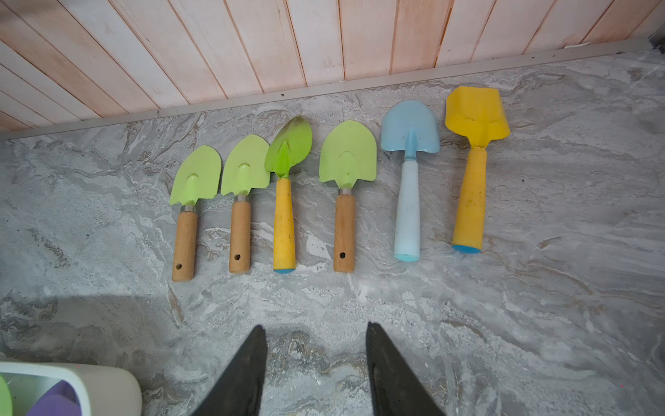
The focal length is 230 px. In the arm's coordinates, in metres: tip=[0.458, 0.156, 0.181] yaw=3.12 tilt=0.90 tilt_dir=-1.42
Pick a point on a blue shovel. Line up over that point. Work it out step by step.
Blue shovel: at (409, 126)
Where the gripper would land: (351, 325)
Gap right in the picture ≈ 0.082 m
Gap up in the picture ≈ 0.207 m
Picture right, in the arm's axes = (cos(yaw), sin(yaw)) = (cos(3.12), sin(3.12)) = (-1.000, 0.022)
Picture up, in the arm's axes = (-sin(yaw), cos(yaw)) = (-0.022, -1.000)
Move = gap right * picture right + gap up * picture up = 0.082 * (-1.000, 0.022) + 0.207 * (-0.022, -1.000) = (-0.087, -0.205) m
New position = tip + move = (0.458, 0.156) + (-0.087, -0.205) = (0.371, -0.049) m
Length of the move = sqrt((-0.087)^2 + (-0.205)^2) = 0.223 m
Lined up to begin with (within 0.02 m)? 0.223 >= 0.02, so no
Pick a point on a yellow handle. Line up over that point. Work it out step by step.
Yellow handle: at (469, 224)
Where the gripper would land: (351, 325)
Gap right in the picture ≈ 0.121 m
Gap up in the picture ≈ 0.087 m
Picture right, in the arm's axes = (cos(yaw), sin(yaw)) = (cos(3.12), sin(3.12)) = (-1.000, 0.022)
Picture up, in the arm's axes = (-sin(yaw), cos(yaw)) = (-0.022, -1.000)
Move = gap right * picture right + gap up * picture up = 0.121 * (-1.000, 0.022) + 0.087 * (-0.022, -1.000) = (-0.123, -0.084) m
New position = tip + move = (0.458, 0.156) + (-0.123, -0.084) = (0.335, 0.072) m
Length of the move = sqrt((-0.123)^2 + (-0.084)^2) = 0.149 m
Lined up to begin with (within 0.02 m)? 0.149 >= 0.02, so no
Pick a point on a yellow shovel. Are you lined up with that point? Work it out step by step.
Yellow shovel: at (474, 109)
Where the gripper would land: (351, 325)
Gap right in the picture ≈ 0.153 m
Gap up in the picture ≈ 0.215 m
Picture right, in the arm's axes = (cos(yaw), sin(yaw)) = (cos(3.12), sin(3.12)) = (-1.000, 0.022)
Picture up, in the arm's axes = (-sin(yaw), cos(yaw)) = (-0.022, -1.000)
Move = gap right * picture right + gap up * picture up = 0.153 * (-1.000, 0.022) + 0.215 * (-0.022, -1.000) = (-0.158, -0.212) m
New position = tip + move = (0.458, 0.156) + (-0.158, -0.212) = (0.300, -0.056) m
Length of the move = sqrt((-0.158)^2 + (-0.212)^2) = 0.264 m
Lined up (within 0.02 m)? 0.264 >= 0.02, so no
